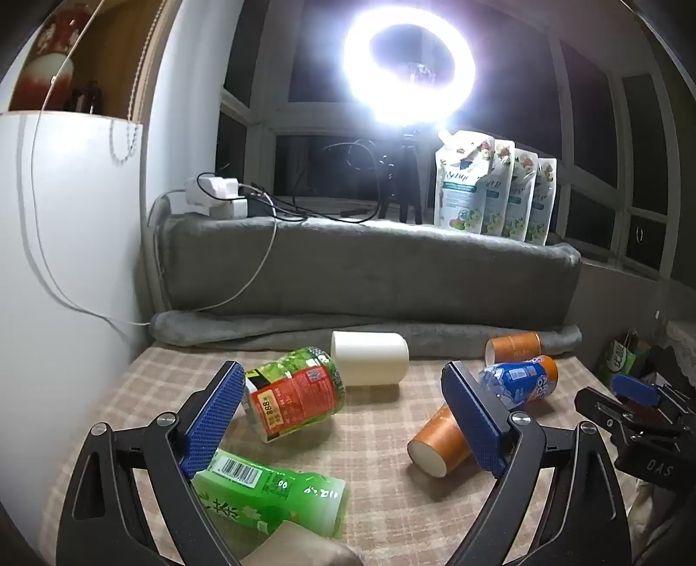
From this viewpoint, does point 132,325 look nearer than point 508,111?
Yes

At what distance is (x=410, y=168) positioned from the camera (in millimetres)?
460

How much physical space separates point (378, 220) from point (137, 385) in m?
0.464

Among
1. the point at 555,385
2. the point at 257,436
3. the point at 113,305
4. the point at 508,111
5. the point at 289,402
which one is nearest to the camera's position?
the point at 289,402

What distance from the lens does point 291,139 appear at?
105.4 centimetres

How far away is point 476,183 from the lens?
467 mm

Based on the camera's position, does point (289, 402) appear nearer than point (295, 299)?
Yes

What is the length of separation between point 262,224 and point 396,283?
0.233 meters

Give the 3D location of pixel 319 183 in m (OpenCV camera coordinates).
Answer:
(-0.107, -0.485, 1.150)

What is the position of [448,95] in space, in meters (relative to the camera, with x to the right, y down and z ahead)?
(0.209, -0.388, 0.400)

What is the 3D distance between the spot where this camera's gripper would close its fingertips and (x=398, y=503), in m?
0.179

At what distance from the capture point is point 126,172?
0.315 meters

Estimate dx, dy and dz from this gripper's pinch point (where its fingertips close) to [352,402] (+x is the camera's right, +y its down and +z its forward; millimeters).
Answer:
(11, 109, 192)

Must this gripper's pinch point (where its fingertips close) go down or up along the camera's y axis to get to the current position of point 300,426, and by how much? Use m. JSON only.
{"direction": "down", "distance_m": 0.103}

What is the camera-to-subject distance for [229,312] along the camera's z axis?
0.444 meters

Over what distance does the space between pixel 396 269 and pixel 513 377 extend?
0.790 ft

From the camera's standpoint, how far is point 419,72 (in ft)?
1.317

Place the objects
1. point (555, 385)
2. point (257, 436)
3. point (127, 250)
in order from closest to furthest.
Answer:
point (257, 436)
point (555, 385)
point (127, 250)

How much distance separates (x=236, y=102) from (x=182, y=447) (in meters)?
0.979

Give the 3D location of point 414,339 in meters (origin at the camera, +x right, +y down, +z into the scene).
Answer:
(0.114, 0.079, 0.413)

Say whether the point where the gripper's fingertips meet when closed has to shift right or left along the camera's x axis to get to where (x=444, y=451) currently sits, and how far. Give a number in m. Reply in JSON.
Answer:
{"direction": "right", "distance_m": 0.091}

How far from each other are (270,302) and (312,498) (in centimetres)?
33.8

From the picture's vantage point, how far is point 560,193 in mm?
1066

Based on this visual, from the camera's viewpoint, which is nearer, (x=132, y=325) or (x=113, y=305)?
(x=113, y=305)

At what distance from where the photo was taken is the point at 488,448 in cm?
6.2

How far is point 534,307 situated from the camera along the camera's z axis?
0.440 meters

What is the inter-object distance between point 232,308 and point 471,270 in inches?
16.41
